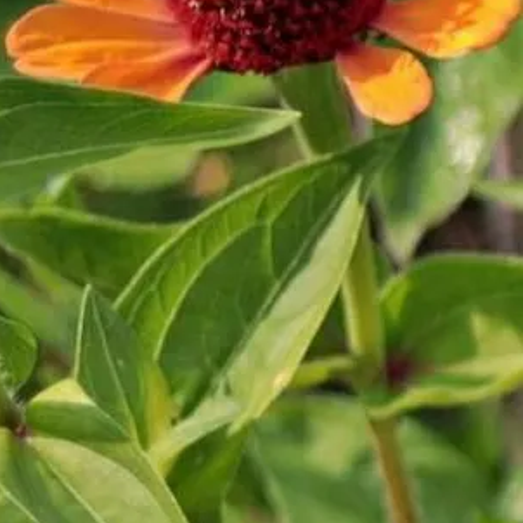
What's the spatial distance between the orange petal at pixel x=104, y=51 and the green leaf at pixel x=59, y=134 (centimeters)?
3.8

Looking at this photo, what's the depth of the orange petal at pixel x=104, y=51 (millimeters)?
281

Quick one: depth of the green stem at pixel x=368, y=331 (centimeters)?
29.9

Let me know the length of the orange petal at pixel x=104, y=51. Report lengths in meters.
0.020

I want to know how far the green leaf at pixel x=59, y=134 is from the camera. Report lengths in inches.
9.6

